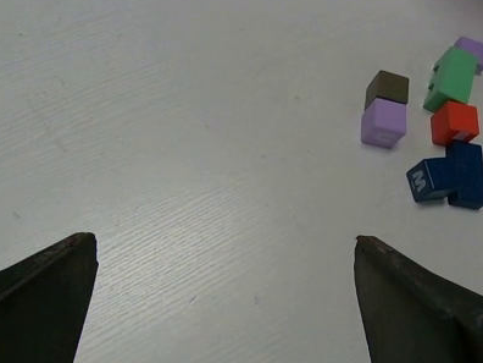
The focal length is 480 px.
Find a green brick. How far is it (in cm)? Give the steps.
Location: (456, 67)
Edges: (433, 76), (471, 87)
Span in the image = √((471 − 433)² + (87 − 76)²) = 40 px
Physical span ≈ 3.6 cm
Distance = focal length × physical span ÷ span in the image = 480 × 3.6 ÷ 40 = 43.2 cm
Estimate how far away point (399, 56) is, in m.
0.481
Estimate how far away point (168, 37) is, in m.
0.438
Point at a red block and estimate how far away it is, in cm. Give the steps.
Location: (456, 120)
Edges: (452, 101), (456, 139)
Span in the image = √((456 − 452)² + (139 − 101)²) = 38 px
Physical span ≈ 3.5 cm
Distance = focal length × physical span ÷ span in the image = 480 × 3.5 ÷ 38 = 44.2 cm
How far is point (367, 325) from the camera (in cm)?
13.2
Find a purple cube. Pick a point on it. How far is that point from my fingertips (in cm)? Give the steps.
Where the fingertips would meet: at (222, 245), depth ≈ 14.9 cm
Purple cube: at (383, 126), depth ≈ 41.1 cm
Ahead = object depth − fingertip depth = 41.1 − 14.9 = 26.2 cm
Right of the fingertips ≈ 12.9 cm
Down from the fingertips ≈ -7.3 cm
Straight-line distance = √(ahead² + right² + down²) = √(26.2² + 12.9² + (-7.3)²) = 30.1 cm
